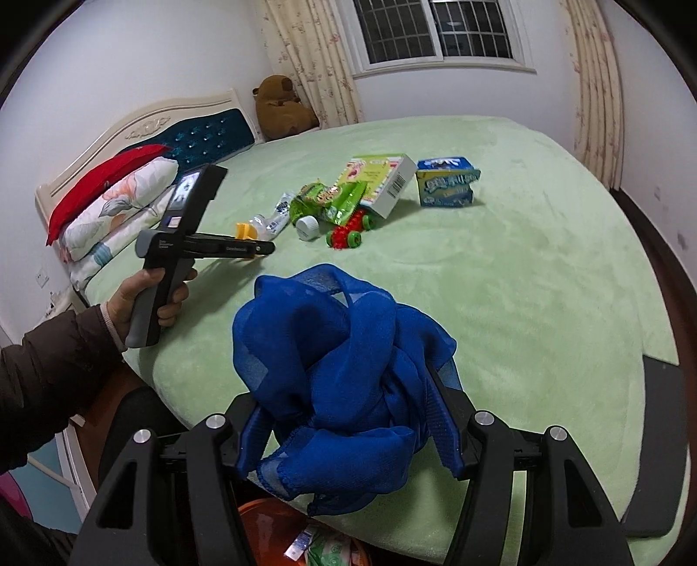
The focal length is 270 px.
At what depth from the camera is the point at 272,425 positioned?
89 mm

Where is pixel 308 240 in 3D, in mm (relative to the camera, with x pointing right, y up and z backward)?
(-52, 80, -339)

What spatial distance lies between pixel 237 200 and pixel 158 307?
1.580ft

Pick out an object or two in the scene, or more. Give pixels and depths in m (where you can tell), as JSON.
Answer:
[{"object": "blue carton", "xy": [447, 183], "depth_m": 0.307}, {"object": "bunched blue mesh cloth", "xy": [331, 348]}, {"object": "orange bin", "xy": [262, 518]}, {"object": "plush bear", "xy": [279, 109], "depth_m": 1.785}, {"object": "headboard", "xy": [205, 135], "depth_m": 1.446}]

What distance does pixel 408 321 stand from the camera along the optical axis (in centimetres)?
10.7

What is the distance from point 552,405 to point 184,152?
2039mm

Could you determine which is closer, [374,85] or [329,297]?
[329,297]

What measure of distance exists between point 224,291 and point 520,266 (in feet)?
1.052

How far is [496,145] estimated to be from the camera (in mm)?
549

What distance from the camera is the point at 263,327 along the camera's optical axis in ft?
0.265

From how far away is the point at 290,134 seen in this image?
1886mm

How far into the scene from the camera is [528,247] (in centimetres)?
22.6

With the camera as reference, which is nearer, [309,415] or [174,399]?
[309,415]

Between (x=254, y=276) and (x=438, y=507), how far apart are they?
291 mm

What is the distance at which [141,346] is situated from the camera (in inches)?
9.36

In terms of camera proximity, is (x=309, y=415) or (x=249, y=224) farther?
(x=249, y=224)

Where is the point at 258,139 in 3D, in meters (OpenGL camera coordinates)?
(-0.768, 1.389, -1.873)

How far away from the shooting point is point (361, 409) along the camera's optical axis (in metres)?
0.083
